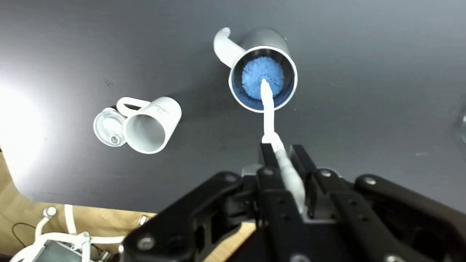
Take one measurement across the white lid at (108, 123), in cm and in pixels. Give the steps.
Real size ≈ 9.3 cm
Opposite edges: (108, 107), (110, 146)
Size in pixels = √((110 − 108)² + (146 − 107)²) = 39 px
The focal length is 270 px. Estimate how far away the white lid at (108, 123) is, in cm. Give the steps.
Depth = focal length × real size ÷ size in pixels = 270 × 9.3 ÷ 39 = 64.4 cm
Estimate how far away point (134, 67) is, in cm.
57.5
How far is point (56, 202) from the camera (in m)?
0.759
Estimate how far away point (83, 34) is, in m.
0.554
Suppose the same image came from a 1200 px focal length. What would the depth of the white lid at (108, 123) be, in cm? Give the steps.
Depth = focal length × real size ÷ size in pixels = 1200 × 9.3 ÷ 39 = 286.2 cm
